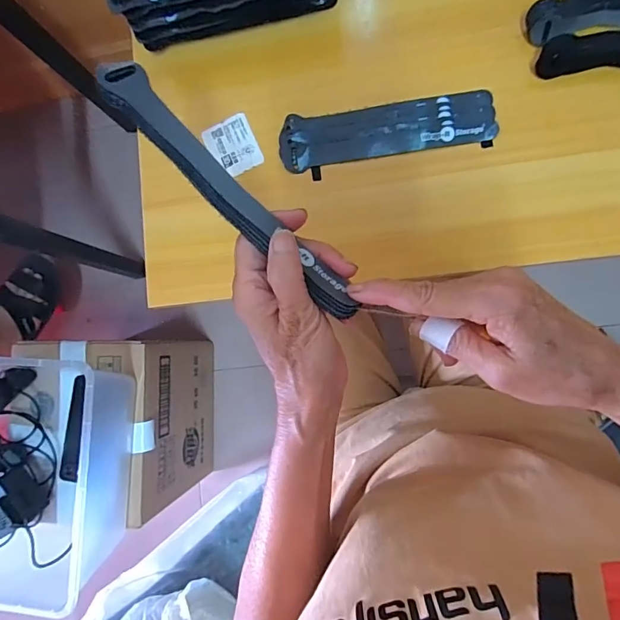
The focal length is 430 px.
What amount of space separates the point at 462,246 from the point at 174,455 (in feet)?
2.01

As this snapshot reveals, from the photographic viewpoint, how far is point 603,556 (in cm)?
20.9

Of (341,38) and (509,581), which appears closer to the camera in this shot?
(509,581)

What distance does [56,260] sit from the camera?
955 millimetres

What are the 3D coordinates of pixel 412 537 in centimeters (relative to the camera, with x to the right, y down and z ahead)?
(5.9, 13.1, 25.1)

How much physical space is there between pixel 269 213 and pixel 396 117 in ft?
0.74

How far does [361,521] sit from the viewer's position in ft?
0.93

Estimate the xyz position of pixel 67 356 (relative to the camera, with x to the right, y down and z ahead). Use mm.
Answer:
(-380, 73, 681)

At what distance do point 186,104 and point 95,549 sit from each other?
23.32 inches

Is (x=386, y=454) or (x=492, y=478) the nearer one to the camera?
(x=492, y=478)

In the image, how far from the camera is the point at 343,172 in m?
0.42

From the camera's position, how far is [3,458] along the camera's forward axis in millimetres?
650

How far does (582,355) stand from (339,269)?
0.14m

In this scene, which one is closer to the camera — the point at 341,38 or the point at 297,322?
the point at 297,322

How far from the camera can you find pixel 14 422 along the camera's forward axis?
2.281ft

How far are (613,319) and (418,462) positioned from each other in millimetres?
736

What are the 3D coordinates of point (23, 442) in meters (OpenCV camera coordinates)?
(-0.445, 0.205, 0.674)

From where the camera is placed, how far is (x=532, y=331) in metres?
0.22

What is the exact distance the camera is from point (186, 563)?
0.86 metres

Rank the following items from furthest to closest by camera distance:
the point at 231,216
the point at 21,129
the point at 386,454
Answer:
the point at 21,129, the point at 386,454, the point at 231,216

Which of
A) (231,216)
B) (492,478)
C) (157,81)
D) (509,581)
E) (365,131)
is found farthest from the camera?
(157,81)

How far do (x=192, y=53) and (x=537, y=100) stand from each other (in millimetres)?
348

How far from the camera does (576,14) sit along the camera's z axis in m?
0.38
